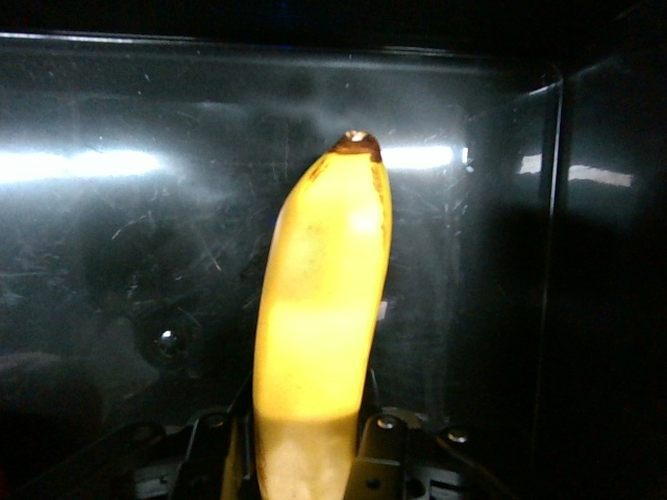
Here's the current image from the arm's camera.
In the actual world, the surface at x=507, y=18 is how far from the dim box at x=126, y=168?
14.0 cm

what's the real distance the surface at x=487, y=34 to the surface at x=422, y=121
3.6 cm

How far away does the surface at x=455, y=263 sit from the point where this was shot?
15.9 cm

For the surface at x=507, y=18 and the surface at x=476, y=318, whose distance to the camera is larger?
the surface at x=476, y=318

